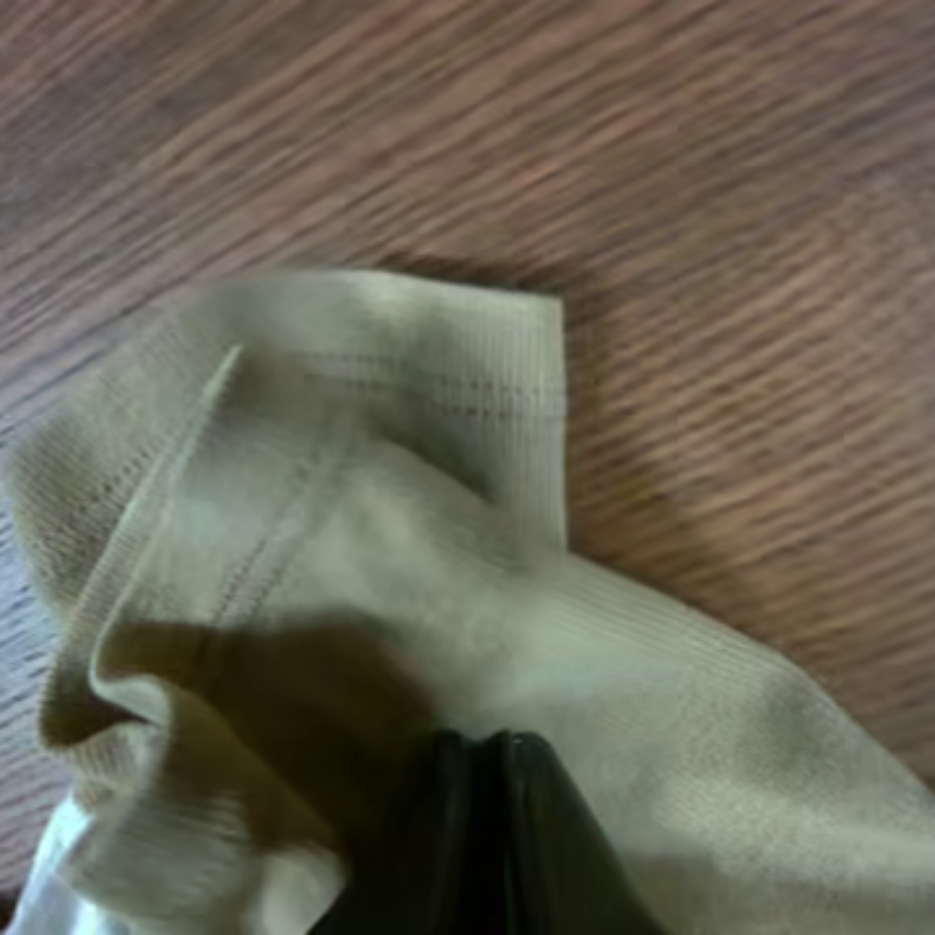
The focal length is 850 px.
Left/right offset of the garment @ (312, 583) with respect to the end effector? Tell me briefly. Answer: Looks like 0.024 m to the left.
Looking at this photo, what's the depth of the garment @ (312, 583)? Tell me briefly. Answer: Looks like 0.104 m.
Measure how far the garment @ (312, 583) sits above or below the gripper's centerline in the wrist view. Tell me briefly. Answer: Estimate: 0.015 m up.
